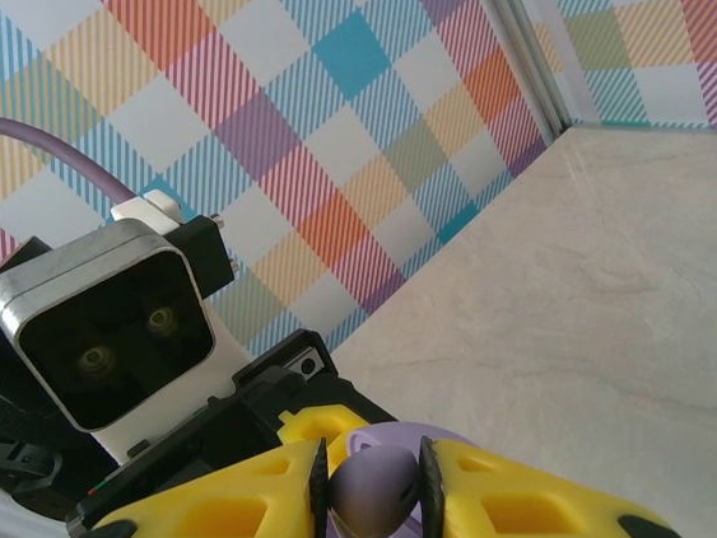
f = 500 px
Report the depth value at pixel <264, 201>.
Approx. 70.1 cm

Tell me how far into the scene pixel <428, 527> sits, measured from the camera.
Approx. 8.1 cm

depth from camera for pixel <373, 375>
Approx. 65.2 cm

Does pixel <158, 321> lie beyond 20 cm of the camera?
No

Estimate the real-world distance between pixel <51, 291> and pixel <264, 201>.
Approx. 60.1 cm

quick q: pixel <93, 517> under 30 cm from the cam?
Yes

